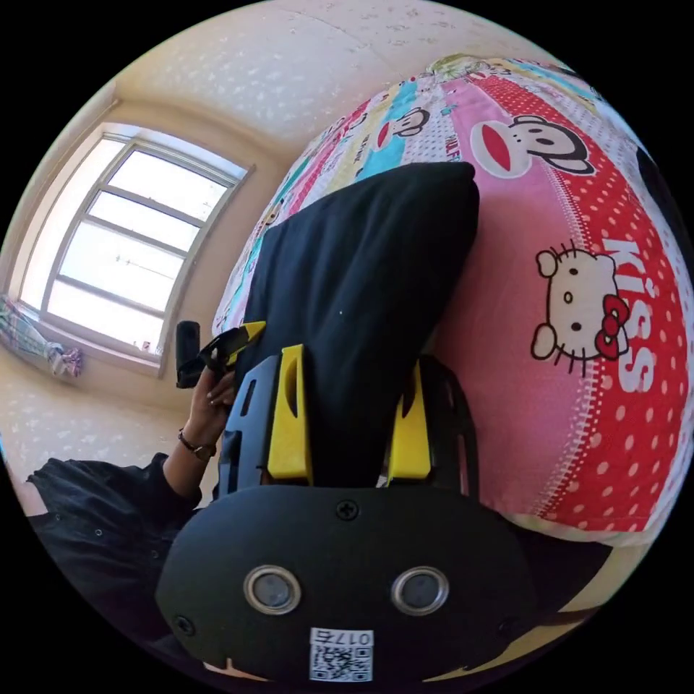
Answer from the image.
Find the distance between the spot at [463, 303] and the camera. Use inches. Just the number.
5.1

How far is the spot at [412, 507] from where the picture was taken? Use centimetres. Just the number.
4.4

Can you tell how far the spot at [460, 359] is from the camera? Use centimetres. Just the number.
12.3

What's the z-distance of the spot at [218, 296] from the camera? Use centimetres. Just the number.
136.9

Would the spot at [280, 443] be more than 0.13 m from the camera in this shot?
Nope.

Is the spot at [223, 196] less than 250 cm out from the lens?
Yep.

